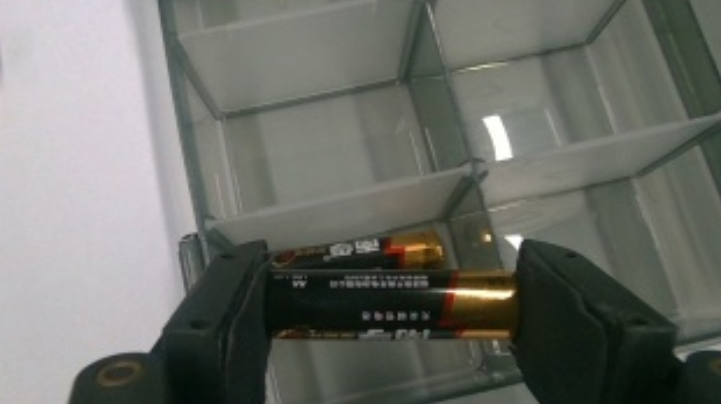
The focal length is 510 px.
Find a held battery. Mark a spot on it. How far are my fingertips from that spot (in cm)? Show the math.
Where the fingertips would meet: at (388, 275), depth: about 11.2 cm
Held battery: at (384, 305), depth: about 8.4 cm
Ahead = object depth - fingertip depth = 8.4 - 11.2 = -2.8 cm
Right of the fingertips: about -0.3 cm
Down from the fingertips: about 0.3 cm
Distance = sqrt(ahead^2 + right^2 + down^2) = sqrt((-2.8)^2 + (-0.3)^2 + 0.3^2) = 2.8 cm
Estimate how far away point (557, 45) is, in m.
0.164
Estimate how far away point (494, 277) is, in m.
0.087
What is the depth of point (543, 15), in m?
0.146
